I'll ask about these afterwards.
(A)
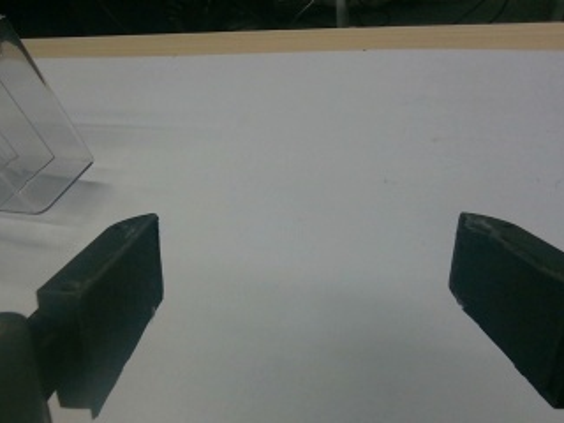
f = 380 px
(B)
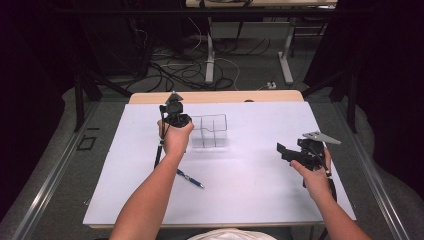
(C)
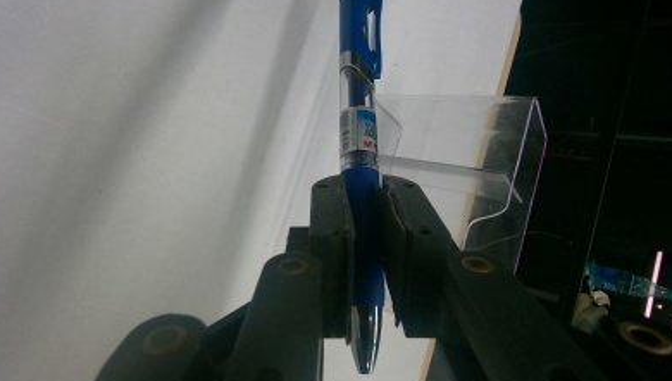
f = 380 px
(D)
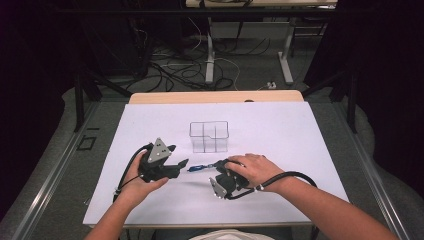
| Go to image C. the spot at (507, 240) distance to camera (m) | 0.226 |
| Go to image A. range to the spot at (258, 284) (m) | 0.207 |
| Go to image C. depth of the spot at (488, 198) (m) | 0.182 |
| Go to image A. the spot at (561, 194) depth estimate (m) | 0.216 |
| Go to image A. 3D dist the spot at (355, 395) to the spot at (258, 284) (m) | 0.073 |
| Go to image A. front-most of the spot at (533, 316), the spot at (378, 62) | spot at (533, 316) |
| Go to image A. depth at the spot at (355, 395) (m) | 0.164 |
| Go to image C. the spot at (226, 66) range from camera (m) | 0.159 |
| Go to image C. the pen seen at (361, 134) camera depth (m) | 0.097 |
